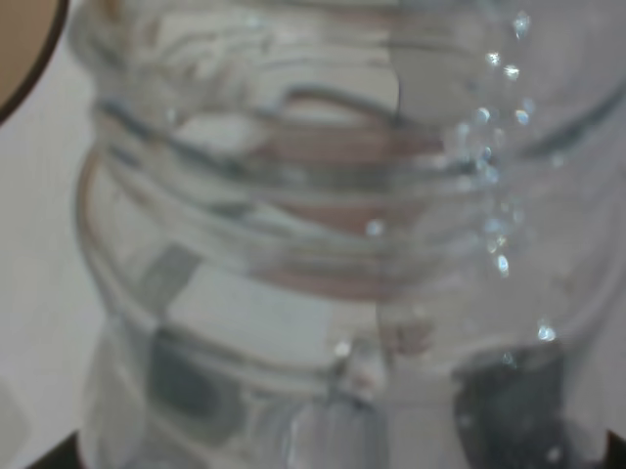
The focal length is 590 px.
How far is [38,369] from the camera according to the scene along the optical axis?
0.727ft

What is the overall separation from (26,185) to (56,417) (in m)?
0.088

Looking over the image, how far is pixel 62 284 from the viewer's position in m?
0.226

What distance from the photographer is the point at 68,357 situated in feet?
0.750

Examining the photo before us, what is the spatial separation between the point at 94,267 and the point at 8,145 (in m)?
0.053

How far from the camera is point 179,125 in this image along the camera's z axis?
260mm

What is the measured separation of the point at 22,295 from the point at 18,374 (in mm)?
29

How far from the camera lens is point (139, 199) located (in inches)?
9.26

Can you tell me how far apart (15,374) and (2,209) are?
0.060 m

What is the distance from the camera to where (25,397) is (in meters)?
0.218

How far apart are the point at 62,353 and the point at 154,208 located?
0.064 m

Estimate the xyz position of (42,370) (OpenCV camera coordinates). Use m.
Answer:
(-0.101, 0.050, 0.222)

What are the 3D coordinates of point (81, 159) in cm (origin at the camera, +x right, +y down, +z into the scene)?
(-8.8, -2.9, 22.7)

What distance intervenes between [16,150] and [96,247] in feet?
0.147

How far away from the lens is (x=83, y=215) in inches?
8.99

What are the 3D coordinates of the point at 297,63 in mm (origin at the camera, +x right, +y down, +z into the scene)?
(-9, -89, 309)

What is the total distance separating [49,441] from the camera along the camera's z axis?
22.6cm

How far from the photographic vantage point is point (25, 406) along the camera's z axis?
0.715ft
